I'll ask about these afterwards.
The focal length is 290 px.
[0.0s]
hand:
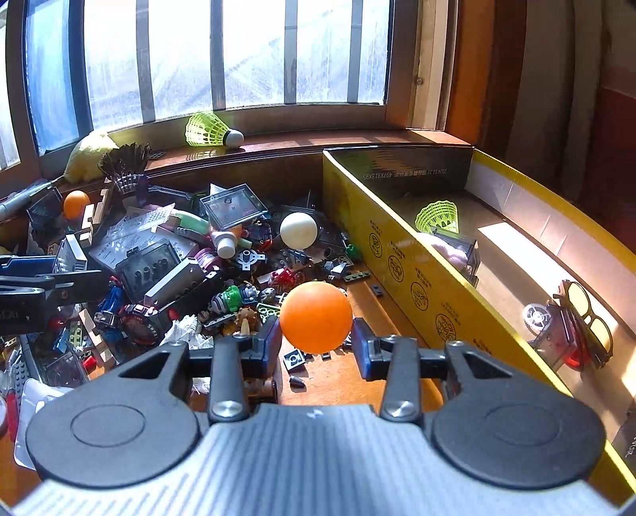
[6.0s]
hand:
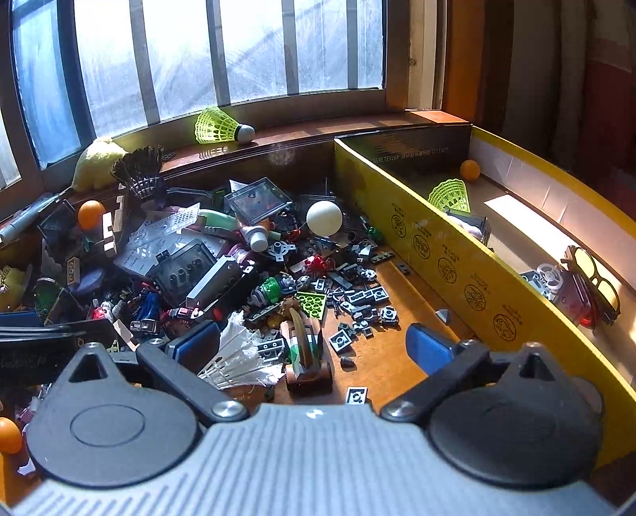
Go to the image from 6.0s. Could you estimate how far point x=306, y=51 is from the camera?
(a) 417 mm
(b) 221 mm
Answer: (a) 417 mm
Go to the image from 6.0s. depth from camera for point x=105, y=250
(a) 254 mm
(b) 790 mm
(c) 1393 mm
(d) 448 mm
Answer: (a) 254 mm
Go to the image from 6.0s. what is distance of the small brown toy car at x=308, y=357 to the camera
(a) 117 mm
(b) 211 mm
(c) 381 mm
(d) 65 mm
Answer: (b) 211 mm
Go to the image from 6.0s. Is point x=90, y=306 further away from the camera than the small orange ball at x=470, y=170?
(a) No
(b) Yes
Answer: (a) No
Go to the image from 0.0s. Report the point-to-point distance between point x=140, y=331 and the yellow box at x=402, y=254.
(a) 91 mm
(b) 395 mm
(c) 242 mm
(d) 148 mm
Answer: (c) 242 mm
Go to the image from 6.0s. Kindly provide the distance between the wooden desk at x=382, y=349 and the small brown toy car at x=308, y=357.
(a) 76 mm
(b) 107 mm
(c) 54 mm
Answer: (a) 76 mm
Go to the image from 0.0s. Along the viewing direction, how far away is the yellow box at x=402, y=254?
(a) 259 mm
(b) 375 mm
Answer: (a) 259 mm
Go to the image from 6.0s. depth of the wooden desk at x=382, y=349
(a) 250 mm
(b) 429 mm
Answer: (a) 250 mm
